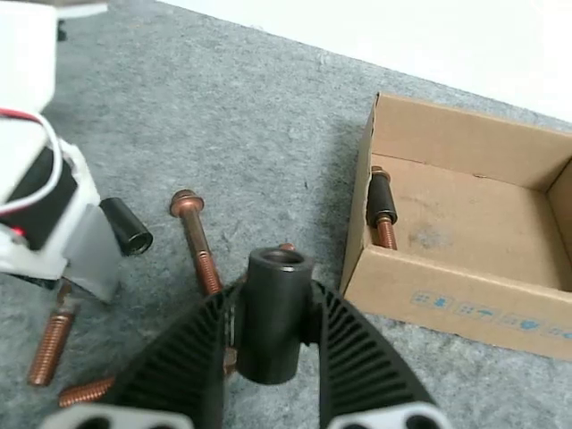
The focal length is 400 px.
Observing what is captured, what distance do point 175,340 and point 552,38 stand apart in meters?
0.418

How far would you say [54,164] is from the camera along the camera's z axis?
0.132 metres

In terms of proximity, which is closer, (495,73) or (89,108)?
(89,108)

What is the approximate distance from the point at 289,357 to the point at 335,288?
110 mm

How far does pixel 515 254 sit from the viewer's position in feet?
0.870

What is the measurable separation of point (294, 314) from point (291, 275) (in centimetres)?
1.2

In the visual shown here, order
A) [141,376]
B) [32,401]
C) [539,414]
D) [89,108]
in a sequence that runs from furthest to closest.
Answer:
1. [89,108]
2. [539,414]
3. [32,401]
4. [141,376]

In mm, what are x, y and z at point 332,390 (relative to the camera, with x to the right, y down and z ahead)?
(7, 36, 83)

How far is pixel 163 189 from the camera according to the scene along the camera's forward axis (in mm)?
258

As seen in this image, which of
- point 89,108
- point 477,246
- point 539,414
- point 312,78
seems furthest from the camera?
point 312,78

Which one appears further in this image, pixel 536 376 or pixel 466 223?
pixel 466 223

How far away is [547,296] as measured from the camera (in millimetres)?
181

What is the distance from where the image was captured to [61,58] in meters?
0.343

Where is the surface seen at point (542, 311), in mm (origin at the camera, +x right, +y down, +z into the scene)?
(115, 45, 188)

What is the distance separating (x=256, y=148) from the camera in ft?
0.986

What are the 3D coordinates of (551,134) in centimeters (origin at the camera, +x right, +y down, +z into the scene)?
(17.7, -5.6, 28.1)

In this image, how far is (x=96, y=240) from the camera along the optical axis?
164 mm

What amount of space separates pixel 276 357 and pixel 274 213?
0.483ft

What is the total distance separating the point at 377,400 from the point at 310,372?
0.121 metres

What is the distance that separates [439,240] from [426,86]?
210 mm

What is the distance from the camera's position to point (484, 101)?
40.6cm

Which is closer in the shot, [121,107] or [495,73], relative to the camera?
[121,107]

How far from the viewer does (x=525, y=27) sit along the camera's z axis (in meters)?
0.363
